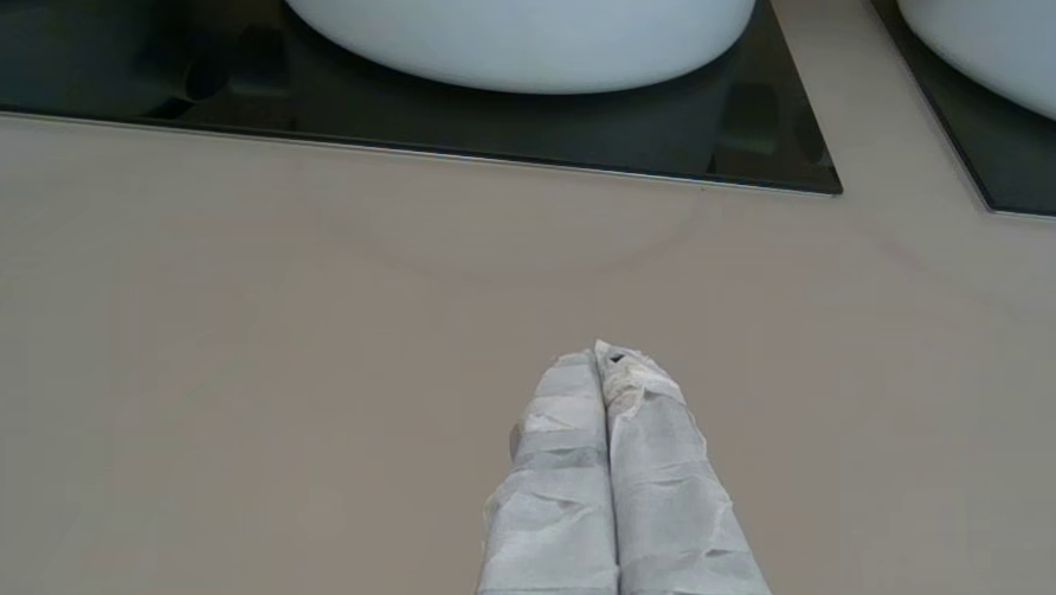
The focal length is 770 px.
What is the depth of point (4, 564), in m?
0.25
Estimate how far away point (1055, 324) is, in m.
0.36
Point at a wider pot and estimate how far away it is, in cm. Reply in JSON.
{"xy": [519, 33], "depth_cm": 41.3}
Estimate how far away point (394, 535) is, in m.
0.27
